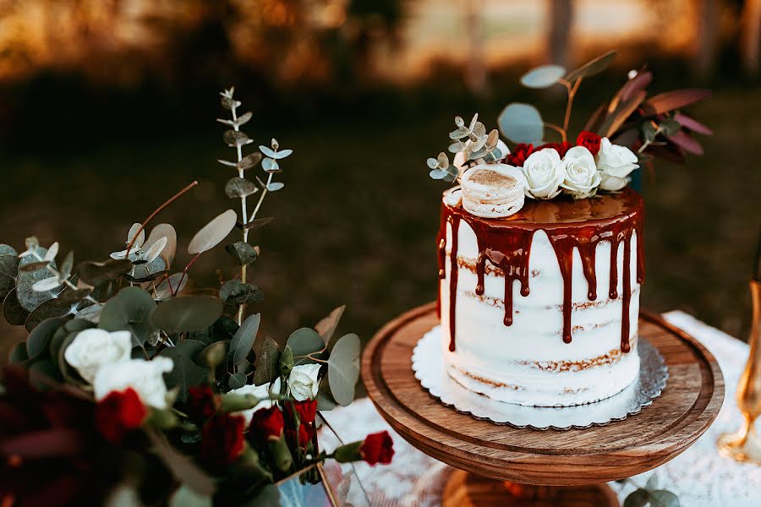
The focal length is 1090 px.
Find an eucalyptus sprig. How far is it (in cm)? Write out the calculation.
Position in the image: (247, 190)
Opposite edges: (233, 87), (240, 324)
Apparent size = sqrt((240 - 233)^2 + (324 - 87)^2) = 237 px
Real size: about 17.8 cm
Depth = focal length * real size / apparent size = 1090 * 17.8 / 237 = 81.9 cm
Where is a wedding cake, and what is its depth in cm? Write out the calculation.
Position in the image: (543, 297)
Opposite edges: (465, 385), (636, 194)
Apparent size = sqrt((636 - 465)^2 + (385 - 194)^2) = 256 px
Real size: about 20.5 cm
Depth = focal length * real size / apparent size = 1090 * 20.5 / 256 = 87.3 cm
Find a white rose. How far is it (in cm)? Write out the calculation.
Position in the image: (135, 379)
Opposite edges: (92, 383), (163, 379)
Apparent size = sqrt((163 - 92)^2 + (383 - 379)^2) = 71 px
Real size: about 4.4 cm
Depth = focal length * real size / apparent size = 1090 * 4.4 / 71 = 67.5 cm
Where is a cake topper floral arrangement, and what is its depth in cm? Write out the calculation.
Position in the image: (565, 157)
Opposite edges: (433, 177), (709, 94)
Apparent size = sqrt((709 - 433)^2 + (177 - 94)^2) = 288 px
Real size: about 23.8 cm
Depth = focal length * real size / apparent size = 1090 * 23.8 / 288 = 90.1 cm
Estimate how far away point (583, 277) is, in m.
0.85
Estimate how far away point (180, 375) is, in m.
0.74
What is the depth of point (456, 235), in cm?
87.9
